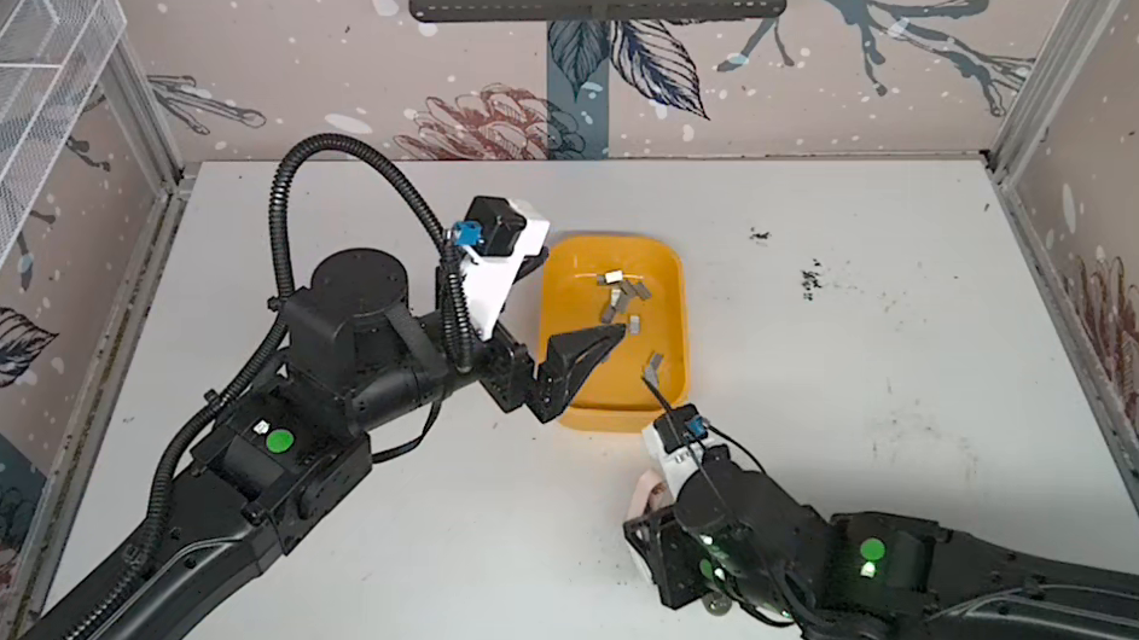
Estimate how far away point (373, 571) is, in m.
0.876
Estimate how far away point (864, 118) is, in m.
1.231
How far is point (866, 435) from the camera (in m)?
0.970
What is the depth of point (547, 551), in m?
0.891
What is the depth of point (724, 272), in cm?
111.2
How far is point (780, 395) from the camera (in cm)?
99.8
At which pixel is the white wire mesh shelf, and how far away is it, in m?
(44, 41), 0.929 m
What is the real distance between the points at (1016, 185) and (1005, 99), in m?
0.136
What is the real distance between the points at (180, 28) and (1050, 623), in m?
1.079
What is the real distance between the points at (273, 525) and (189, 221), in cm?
79.0
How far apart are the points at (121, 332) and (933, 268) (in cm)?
103.8
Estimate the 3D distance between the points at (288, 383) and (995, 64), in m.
1.022
